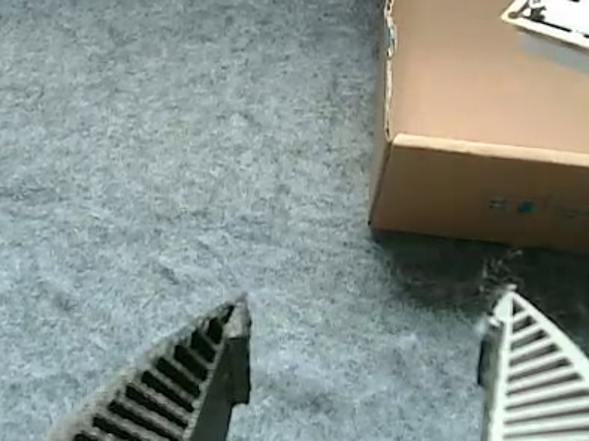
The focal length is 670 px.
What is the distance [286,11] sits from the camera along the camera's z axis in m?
0.293

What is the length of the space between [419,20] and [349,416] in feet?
0.555

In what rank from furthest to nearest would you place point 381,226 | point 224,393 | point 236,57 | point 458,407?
point 236,57 > point 381,226 > point 458,407 > point 224,393

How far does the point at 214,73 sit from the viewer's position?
10.83 inches

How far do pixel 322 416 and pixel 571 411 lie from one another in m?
0.121

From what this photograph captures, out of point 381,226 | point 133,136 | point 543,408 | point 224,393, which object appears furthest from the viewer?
point 133,136

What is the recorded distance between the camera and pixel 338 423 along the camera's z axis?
0.205m

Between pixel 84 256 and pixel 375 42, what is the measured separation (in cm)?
14.7

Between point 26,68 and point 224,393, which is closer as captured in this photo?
point 224,393

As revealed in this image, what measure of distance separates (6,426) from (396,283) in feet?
0.429

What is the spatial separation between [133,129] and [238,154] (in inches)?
1.69

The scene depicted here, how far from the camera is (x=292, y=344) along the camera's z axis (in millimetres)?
217

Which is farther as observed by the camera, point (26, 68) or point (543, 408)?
point (26, 68)

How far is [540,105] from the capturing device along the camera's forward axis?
264 mm

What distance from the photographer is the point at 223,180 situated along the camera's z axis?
0.818 feet

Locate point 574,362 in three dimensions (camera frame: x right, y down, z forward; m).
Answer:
(0.042, 0.021, 0.103)

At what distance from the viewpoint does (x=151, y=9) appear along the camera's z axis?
0.962 ft

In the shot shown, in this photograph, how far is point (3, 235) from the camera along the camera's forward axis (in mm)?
237

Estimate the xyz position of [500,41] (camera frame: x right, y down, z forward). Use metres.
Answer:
(0.085, -0.075, 0.281)

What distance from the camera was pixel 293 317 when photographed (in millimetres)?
222

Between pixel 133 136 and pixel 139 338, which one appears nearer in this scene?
pixel 139 338

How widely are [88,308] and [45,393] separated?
3.0 centimetres

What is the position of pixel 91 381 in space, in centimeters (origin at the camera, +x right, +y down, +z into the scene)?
(-6.3, 5.0, 21.1)
